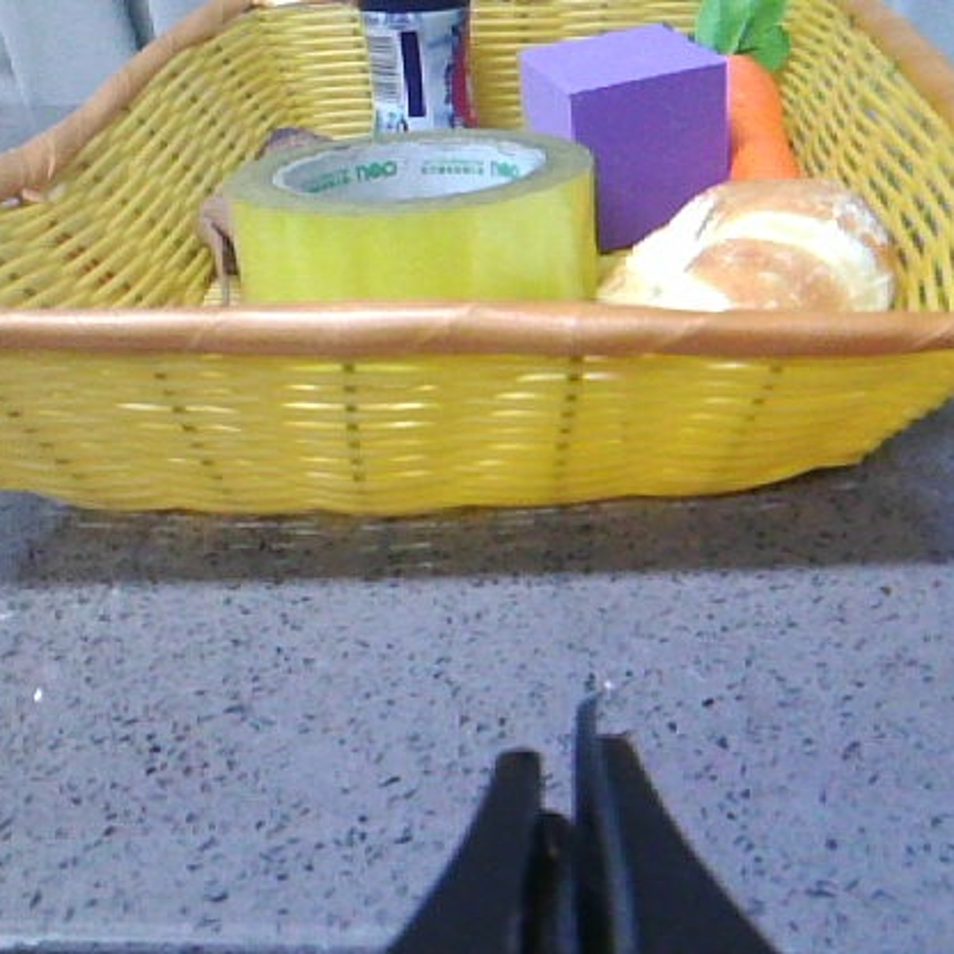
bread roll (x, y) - (760, 251)
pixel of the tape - (418, 219)
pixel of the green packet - Green packet not visible
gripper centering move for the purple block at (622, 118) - 0.8in to the right and 2.5in up
